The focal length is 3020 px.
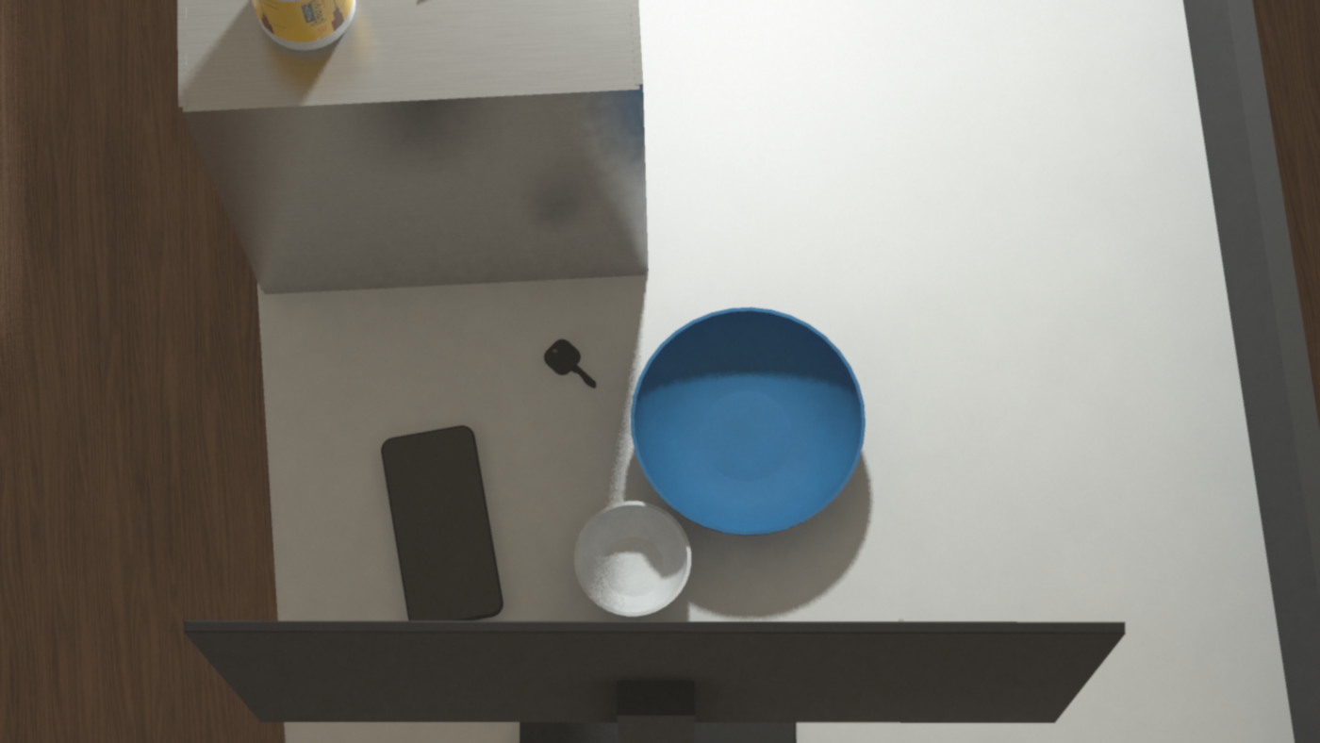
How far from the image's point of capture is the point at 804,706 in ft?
7.403

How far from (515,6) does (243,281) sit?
3.622 ft

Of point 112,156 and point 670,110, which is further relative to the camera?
point 112,156

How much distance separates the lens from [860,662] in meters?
2.072

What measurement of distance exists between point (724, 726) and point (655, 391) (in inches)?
10.89

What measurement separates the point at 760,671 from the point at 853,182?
1.859 feet

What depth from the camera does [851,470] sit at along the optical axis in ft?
7.896

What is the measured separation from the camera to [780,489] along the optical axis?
8.051 ft

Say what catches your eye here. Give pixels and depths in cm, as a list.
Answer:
- phone (441, 525): 244.5 cm

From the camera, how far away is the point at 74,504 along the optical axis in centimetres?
308.5

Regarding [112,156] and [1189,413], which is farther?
[112,156]

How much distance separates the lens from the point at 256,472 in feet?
10.149

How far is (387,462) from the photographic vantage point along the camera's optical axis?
245.9 cm

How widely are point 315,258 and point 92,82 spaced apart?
87.9 cm

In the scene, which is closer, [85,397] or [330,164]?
[330,164]

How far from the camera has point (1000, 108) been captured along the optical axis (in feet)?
8.357

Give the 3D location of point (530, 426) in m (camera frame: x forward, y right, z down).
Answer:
(2.475, -0.106, 0.045)

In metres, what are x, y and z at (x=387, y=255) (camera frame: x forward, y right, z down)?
(2.423, -0.219, -0.093)
